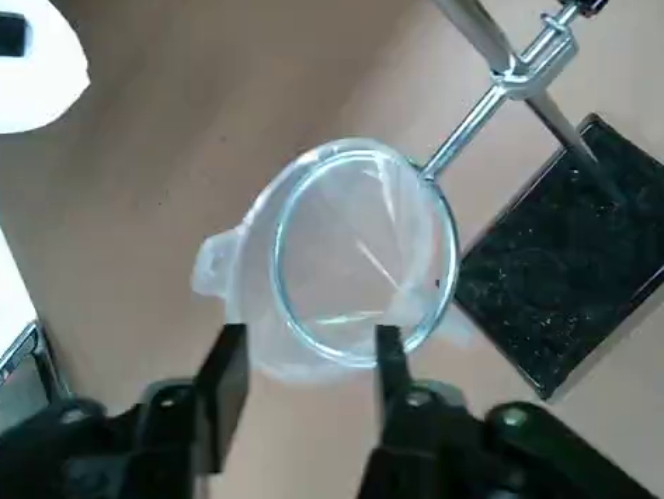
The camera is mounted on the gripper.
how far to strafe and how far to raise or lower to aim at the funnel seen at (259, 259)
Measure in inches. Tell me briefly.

Move the gripper 1.0 inches left and 0.4 inches up.

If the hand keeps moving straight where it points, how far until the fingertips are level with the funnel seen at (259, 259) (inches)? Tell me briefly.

2.4 inches or so.

